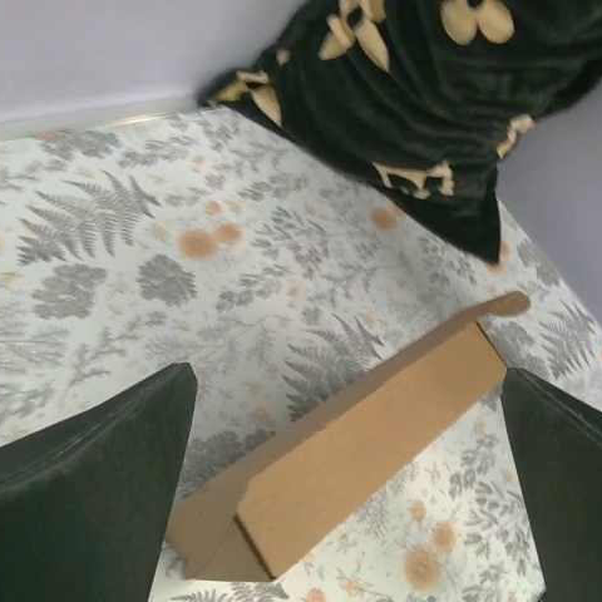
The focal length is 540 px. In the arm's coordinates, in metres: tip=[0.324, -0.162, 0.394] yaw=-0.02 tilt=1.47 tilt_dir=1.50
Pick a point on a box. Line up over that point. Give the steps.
Box: at (247, 526)
Where the gripper would land: (163, 564)
Error right in the picture ≈ 0.022 m
Error up in the picture ≈ -0.003 m
Picture right, in the arm's axes = (cos(yaw), sin(yaw)) = (cos(-0.02), sin(-0.02)) = (1.000, -0.020)
Picture up, in the arm's axes = (-sin(yaw), cos(yaw)) = (0.020, 1.000)
Move = error right * picture right + error up * picture up = 0.022 * (1.000, -0.020) + (-0.003) * (0.020, 1.000) = (0.022, -0.003) m
Target = tip + move = (0.324, -0.162) + (0.022, -0.003) = (0.346, -0.165) m
Length of the move = sqrt(0.022^2 + (-0.003)^2) = 0.022 m
Lined up before moving (within 0.02 m)? 0.022 >= 0.02, so no
